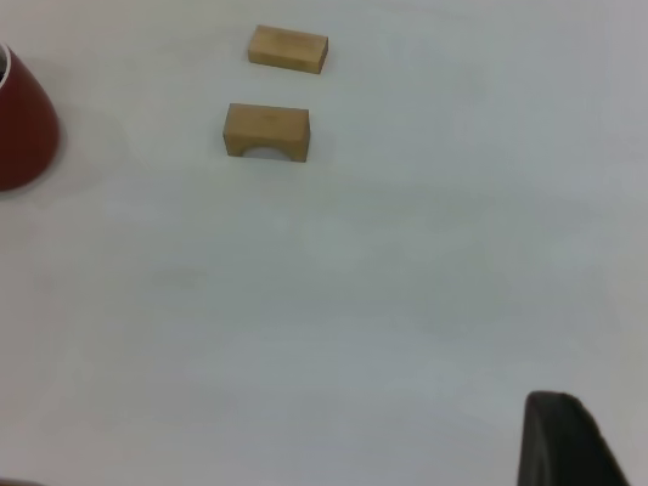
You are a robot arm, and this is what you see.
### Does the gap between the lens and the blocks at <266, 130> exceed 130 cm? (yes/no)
No.

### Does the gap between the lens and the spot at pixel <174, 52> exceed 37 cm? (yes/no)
Yes.

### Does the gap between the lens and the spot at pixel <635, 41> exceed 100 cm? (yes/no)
No.

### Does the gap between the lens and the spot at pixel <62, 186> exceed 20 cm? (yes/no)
Yes.

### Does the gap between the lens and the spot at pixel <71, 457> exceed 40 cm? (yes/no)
Yes.

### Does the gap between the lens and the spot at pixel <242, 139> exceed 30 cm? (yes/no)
Yes.

